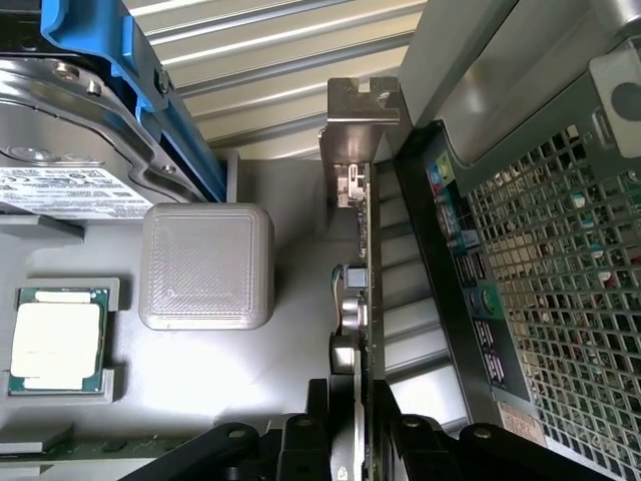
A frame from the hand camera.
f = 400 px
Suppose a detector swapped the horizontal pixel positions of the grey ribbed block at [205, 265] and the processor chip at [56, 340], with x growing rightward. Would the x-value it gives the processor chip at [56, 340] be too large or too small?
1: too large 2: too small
1
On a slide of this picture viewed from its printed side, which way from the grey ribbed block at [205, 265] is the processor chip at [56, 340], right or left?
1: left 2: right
1
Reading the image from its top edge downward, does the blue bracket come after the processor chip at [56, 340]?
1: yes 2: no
2
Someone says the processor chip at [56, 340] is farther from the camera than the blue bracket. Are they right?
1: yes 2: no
1
